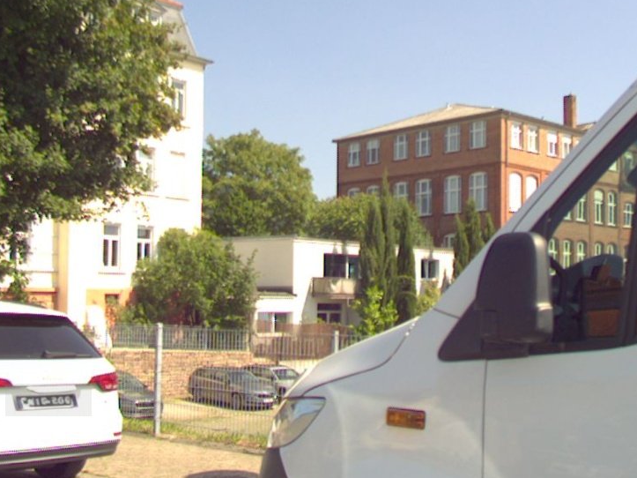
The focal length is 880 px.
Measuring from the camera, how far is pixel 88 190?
13.7 m

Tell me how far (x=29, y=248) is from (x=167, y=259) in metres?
29.5

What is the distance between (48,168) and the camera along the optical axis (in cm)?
1305

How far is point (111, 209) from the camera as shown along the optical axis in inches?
590

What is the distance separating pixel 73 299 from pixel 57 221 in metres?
27.0

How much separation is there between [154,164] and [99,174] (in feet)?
3.37

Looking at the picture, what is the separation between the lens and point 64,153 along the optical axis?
42.8 ft

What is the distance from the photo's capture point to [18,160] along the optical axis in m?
12.5

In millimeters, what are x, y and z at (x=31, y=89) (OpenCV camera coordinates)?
(-4284, -2155, 12960)

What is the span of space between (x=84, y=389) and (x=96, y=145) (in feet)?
27.7

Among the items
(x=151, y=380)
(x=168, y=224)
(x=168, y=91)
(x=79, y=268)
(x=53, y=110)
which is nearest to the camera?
(x=151, y=380)

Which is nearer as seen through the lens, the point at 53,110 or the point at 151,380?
the point at 151,380

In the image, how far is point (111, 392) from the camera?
21.6 ft

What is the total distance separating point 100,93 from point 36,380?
7884 mm

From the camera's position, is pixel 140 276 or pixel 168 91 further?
pixel 140 276

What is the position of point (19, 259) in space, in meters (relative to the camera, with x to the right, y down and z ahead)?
(-4.67, 0.31, 13.53)

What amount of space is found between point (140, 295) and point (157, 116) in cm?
2840

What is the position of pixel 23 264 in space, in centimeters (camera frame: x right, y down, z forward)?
(-455, 38, 1333)

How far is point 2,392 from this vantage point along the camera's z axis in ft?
18.8

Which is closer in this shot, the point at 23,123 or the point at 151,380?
the point at 151,380

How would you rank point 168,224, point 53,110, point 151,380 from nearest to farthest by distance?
1. point 151,380
2. point 53,110
3. point 168,224

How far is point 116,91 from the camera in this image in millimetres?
13170

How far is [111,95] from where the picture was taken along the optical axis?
43.6 ft
